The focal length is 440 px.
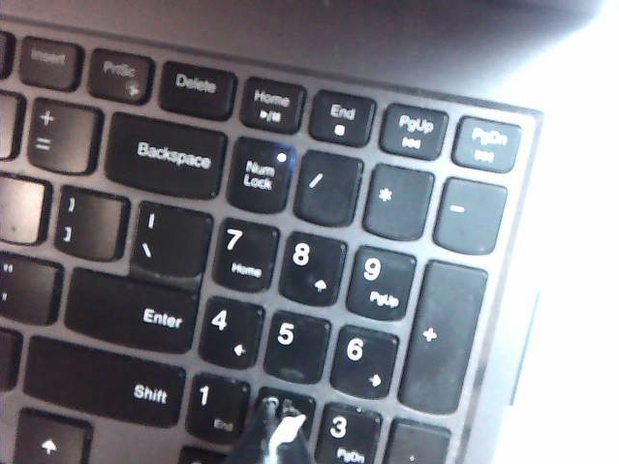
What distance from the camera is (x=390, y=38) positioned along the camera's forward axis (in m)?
0.094

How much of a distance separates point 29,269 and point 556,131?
0.123m

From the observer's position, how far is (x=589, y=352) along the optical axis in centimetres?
10.6

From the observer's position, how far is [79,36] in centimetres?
10.0

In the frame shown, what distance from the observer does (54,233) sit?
4.15 inches

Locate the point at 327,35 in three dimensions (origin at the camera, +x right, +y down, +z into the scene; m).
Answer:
(0.004, -0.042, 0.095)

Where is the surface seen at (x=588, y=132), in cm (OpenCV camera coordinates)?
(6.0, -2.1, 9.4)

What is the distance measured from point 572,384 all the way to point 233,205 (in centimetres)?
9.2

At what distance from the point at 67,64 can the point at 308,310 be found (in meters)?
0.078

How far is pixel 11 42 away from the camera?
10.1 cm

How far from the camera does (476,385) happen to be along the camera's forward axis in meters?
0.099

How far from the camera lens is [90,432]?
108 millimetres

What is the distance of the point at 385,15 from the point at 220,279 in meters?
0.068

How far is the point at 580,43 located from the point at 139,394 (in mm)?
126

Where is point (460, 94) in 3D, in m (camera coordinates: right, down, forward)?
(0.032, -0.029, 0.093)

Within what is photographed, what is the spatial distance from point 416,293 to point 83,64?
0.091 m

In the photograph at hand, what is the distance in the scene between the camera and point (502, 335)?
97 millimetres

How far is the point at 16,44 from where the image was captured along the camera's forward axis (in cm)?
10.1
